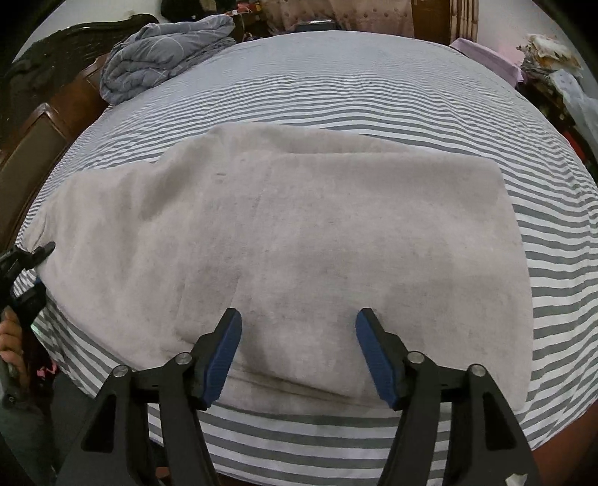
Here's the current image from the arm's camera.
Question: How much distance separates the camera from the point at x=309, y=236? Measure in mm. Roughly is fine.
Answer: 148

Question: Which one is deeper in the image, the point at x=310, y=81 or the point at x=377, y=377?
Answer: point at x=310, y=81

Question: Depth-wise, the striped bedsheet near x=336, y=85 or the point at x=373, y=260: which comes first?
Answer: point at x=373, y=260

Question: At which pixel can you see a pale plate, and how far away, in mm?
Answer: No pale plate in this image.

